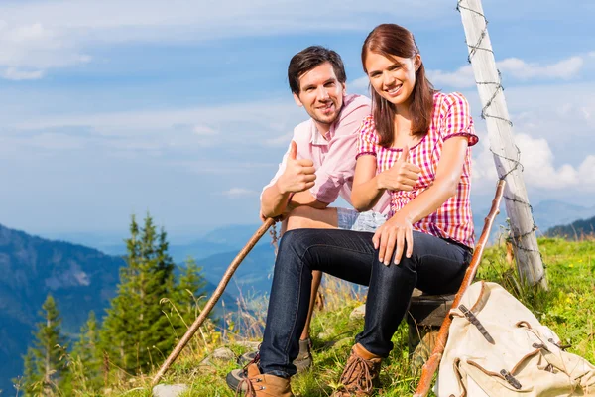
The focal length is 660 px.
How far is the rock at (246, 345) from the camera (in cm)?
617.2
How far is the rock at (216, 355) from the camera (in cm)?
574.2
